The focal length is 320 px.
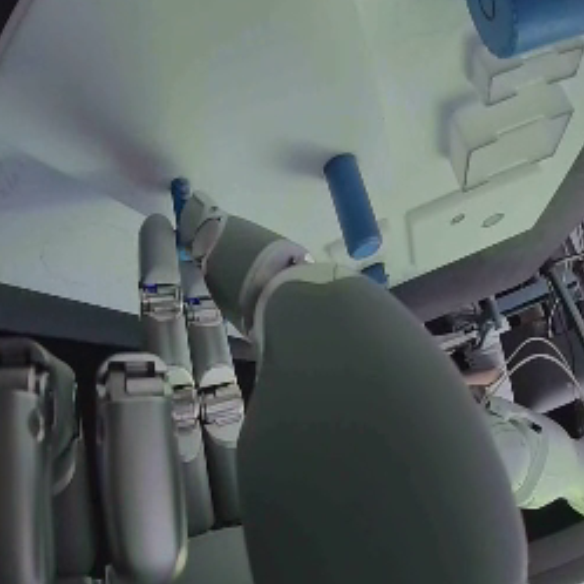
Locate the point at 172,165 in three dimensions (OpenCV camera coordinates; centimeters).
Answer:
(-5.0, -4.4, 12.6)

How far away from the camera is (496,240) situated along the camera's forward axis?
32.6 centimetres

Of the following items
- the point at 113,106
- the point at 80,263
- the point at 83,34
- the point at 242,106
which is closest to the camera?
the point at 83,34

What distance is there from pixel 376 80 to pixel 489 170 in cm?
9.5

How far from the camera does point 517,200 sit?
245 mm

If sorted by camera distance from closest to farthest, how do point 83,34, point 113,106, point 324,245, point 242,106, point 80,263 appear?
1. point 83,34
2. point 113,106
3. point 242,106
4. point 80,263
5. point 324,245

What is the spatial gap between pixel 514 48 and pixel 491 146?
74 millimetres

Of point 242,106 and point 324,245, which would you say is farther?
point 324,245

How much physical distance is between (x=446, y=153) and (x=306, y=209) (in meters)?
0.092

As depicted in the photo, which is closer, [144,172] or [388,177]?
[144,172]

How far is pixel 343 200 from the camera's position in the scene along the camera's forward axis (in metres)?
0.140

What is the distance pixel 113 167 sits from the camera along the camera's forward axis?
0.374 feet

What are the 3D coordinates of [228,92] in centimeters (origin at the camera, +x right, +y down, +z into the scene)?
(-2.2, -5.9, 10.8)

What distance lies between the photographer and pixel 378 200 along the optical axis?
0.202 metres

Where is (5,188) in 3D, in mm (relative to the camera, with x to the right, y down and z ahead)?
(-132, -43, 110)

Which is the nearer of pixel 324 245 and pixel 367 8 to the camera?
pixel 367 8

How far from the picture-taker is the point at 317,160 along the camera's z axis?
0.495 feet

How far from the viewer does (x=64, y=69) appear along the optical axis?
0.246 ft

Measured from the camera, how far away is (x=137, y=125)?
0.104m

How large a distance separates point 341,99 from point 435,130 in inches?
2.65

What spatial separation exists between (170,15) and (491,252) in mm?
421

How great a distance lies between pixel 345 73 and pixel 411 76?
34mm

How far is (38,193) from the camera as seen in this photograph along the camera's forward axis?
4.78 inches
